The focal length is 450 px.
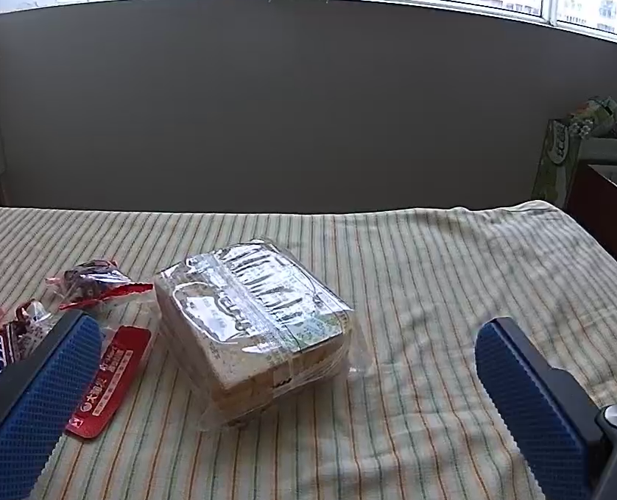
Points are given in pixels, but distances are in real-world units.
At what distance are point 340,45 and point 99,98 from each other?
1.424ft

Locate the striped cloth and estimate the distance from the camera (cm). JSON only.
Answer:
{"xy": [356, 496], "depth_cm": 17.4}

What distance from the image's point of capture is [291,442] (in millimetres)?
201

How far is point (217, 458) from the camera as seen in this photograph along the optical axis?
0.620ft

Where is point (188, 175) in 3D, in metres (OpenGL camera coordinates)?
(-0.217, 0.133, -0.797)

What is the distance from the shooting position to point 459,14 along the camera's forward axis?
0.688 metres

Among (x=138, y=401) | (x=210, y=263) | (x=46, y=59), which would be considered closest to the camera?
(x=138, y=401)

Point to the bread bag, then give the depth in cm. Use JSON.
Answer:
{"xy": [257, 323], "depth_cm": 21.9}

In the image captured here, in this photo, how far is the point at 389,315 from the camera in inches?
11.24

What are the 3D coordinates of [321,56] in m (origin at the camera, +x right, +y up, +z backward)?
(0.024, 0.322, -0.710)

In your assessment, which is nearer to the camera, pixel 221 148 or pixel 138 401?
pixel 138 401

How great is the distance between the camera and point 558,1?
52.52 inches

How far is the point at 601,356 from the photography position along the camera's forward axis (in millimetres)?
237

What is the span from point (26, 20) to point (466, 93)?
820 mm

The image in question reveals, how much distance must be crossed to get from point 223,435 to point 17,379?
145 mm

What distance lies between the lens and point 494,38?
713 millimetres

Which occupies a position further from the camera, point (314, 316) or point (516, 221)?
point (516, 221)

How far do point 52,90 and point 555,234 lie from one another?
80.3 cm

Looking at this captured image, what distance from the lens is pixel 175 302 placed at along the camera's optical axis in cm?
23.9
